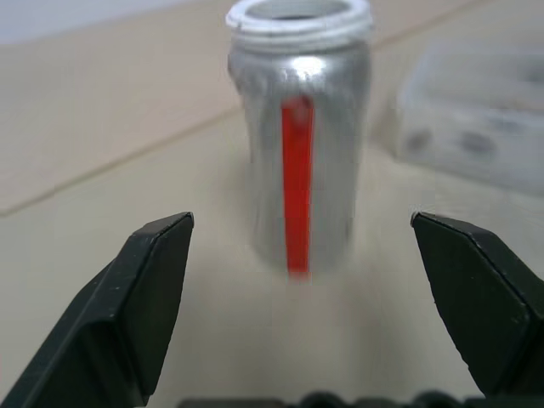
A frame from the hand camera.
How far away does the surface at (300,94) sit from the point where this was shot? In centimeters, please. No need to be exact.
10 cm
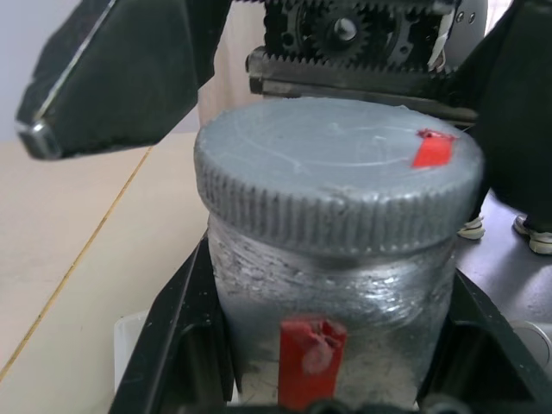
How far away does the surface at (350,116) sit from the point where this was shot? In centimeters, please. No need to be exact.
7 cm
